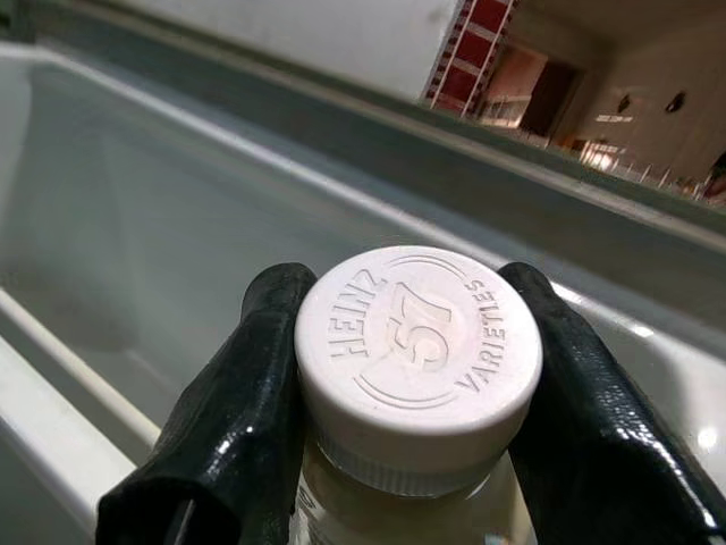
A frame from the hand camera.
Input: how far away is pixel (x=396, y=312) from the white Heinz cap at (x=419, y=353)
Report lengths in mm. Roughly is fine.
Output: 8
Input: how far away is pixel (x=576, y=357) from pixel (x=470, y=250)
Report lengths in mm. Roughly is fine.
Output: 111
Input: how far away is pixel (x=625, y=336) from pixel (x=495, y=365)
Report lengths in mm. Roughly is fine.
Output: 102
Input: how far away is pixel (x=457, y=395) from pixel (x=363, y=519)
Report lengths in mm. Roughly is fine.
Output: 33
